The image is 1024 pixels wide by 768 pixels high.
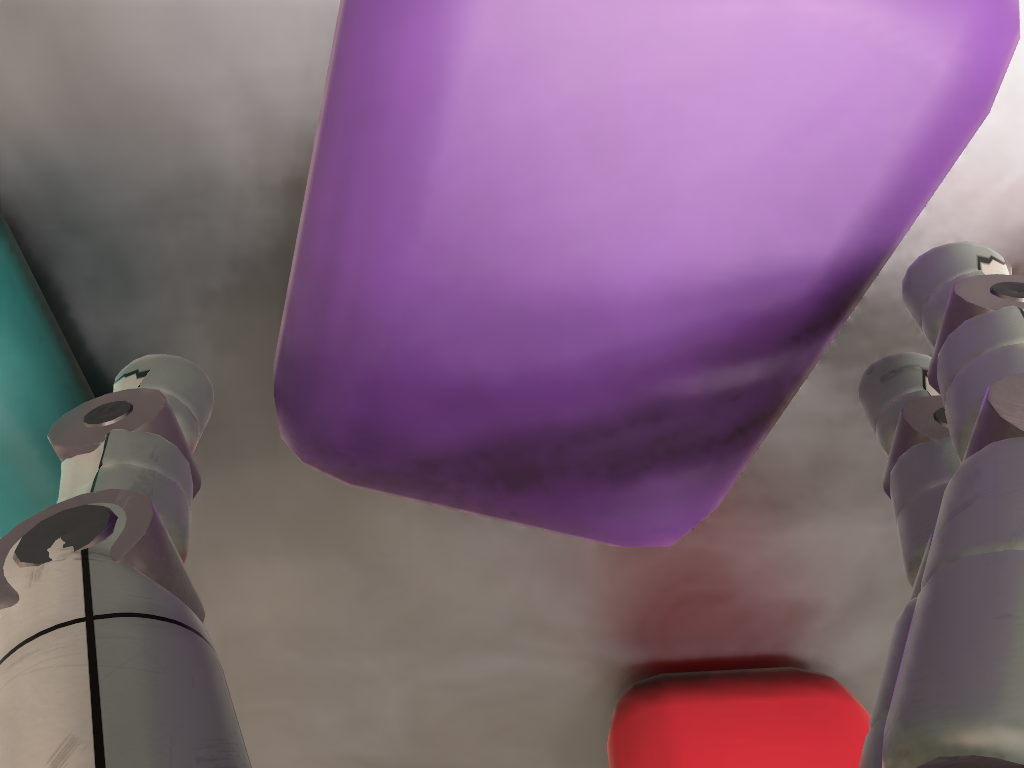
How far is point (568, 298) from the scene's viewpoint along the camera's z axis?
11.7 centimetres

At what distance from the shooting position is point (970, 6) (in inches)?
3.84

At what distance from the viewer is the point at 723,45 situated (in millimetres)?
96

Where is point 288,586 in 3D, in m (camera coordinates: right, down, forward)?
(-0.083, 0.075, 0.231)

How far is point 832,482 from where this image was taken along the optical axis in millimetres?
205

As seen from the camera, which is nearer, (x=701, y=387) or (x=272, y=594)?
(x=701, y=387)

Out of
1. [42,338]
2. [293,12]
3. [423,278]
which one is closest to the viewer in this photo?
[423,278]

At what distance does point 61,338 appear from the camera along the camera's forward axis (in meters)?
0.168

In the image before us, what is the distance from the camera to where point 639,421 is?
0.133m

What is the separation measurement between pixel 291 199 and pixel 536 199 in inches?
3.18

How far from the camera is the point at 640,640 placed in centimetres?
24.6

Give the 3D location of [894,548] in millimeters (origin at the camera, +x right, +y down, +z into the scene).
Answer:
(135, 58, 220)

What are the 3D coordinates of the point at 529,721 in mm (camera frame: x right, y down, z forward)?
(8, 148, 274)

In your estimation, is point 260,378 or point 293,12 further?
point 260,378

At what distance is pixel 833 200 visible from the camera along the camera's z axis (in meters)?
0.110

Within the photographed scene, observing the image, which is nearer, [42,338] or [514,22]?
[514,22]

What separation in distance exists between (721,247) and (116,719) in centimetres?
10.8

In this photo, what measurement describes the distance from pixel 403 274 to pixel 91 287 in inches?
4.40

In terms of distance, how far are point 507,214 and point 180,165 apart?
97 mm

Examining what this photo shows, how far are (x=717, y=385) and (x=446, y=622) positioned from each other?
0.160 meters

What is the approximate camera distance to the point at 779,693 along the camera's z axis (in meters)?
0.228

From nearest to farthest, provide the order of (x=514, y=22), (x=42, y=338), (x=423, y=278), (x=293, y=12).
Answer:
1. (x=514, y=22)
2. (x=423, y=278)
3. (x=293, y=12)
4. (x=42, y=338)

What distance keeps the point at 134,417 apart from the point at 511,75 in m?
0.083
